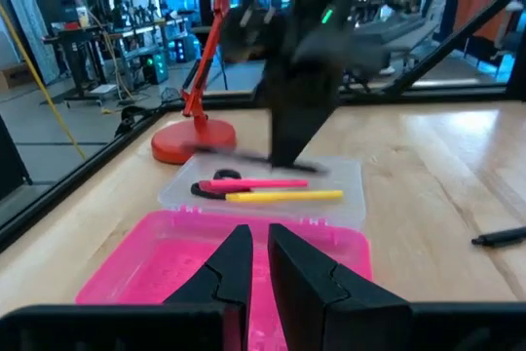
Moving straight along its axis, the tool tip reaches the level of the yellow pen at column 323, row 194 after 25.7 cm.
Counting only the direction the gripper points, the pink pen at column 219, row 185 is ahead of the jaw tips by 27.4 cm.
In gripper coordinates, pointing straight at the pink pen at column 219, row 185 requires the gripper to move down.
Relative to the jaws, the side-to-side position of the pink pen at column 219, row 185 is 2.1 cm left.
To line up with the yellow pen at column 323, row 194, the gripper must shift right.
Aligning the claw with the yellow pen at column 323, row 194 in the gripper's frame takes 10.6 cm right and 9.3 cm down.
